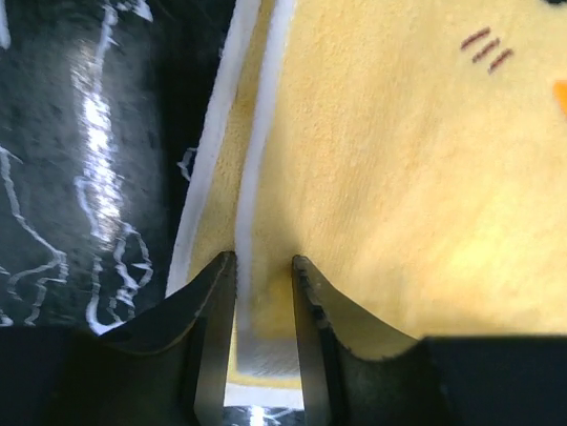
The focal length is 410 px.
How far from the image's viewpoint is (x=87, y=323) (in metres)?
0.15

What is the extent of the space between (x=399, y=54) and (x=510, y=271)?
106mm

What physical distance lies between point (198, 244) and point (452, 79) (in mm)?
101

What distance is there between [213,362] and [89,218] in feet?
0.23

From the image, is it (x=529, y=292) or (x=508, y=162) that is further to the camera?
(x=529, y=292)

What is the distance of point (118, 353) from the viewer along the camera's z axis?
0.04 metres

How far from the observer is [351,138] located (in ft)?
0.45

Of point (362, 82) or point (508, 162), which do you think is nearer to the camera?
point (362, 82)

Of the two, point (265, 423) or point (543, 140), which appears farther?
point (265, 423)

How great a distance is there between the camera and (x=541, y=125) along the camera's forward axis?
14.7 centimetres

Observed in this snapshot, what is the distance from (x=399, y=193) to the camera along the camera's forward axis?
5.84 inches

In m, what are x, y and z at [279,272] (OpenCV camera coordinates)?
(-0.002, 0.023, 0.156)

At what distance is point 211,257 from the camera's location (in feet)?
0.49

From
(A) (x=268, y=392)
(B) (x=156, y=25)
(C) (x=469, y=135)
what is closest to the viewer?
(B) (x=156, y=25)

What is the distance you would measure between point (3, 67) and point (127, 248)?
0.07 m

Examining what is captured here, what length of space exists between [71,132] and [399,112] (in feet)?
0.34

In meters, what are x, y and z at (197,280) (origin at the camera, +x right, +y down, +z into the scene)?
(-0.023, 0.018, 0.111)

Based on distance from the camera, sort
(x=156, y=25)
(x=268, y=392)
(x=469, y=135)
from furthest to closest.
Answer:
(x=268, y=392), (x=469, y=135), (x=156, y=25)

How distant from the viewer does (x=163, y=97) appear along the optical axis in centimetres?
12.2

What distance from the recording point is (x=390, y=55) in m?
0.13

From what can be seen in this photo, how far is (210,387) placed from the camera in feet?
0.30

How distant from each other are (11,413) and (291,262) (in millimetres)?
128

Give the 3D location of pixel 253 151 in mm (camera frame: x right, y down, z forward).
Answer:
(-10, -20, 134)
